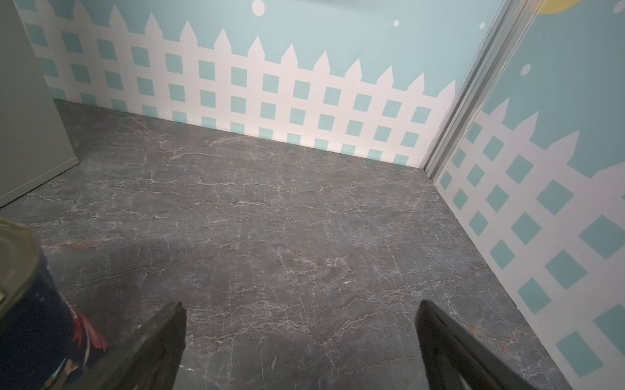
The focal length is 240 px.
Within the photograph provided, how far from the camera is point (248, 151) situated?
1.321 ft

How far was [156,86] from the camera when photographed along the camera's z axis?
436 millimetres

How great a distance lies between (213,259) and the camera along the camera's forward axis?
0.776ft

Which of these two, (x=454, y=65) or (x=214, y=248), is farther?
(x=454, y=65)

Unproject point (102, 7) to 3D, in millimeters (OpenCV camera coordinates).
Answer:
(-355, -296, 364)

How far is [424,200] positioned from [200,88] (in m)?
0.454

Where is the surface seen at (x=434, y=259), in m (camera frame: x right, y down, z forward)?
(0.152, 0.074, 0.307)

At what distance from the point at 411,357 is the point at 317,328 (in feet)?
0.269

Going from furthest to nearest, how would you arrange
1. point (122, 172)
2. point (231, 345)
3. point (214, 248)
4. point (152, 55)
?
point (152, 55)
point (122, 172)
point (214, 248)
point (231, 345)

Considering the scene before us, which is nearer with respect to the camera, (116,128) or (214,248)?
(214,248)

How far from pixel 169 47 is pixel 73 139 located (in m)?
0.210

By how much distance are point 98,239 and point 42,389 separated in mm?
146

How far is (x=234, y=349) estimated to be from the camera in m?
0.184

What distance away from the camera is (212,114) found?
0.468 meters

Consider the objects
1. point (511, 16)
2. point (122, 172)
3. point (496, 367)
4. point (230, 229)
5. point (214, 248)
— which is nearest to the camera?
point (496, 367)

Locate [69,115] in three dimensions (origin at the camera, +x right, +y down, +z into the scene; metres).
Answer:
(-0.412, -0.126, 0.371)

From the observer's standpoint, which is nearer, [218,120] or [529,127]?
[529,127]

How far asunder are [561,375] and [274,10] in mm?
541

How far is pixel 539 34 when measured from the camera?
340 mm

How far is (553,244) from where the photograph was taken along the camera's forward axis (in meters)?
0.295

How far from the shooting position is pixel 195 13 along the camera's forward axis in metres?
0.372

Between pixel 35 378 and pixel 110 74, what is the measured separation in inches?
19.83

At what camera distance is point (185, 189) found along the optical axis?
0.302 m
